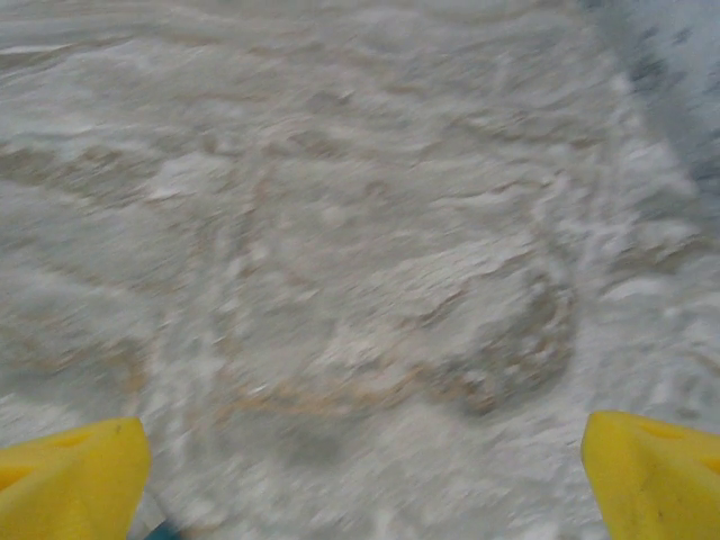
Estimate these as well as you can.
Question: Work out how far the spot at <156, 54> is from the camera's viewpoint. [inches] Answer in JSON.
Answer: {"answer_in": 12.4}

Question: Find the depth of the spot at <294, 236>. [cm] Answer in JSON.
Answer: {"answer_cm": 26.9}

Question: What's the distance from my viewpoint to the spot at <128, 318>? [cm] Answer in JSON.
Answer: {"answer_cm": 23.9}

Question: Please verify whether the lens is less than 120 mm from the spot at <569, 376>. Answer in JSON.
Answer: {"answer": false}

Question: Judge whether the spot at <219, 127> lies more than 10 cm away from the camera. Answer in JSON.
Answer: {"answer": true}

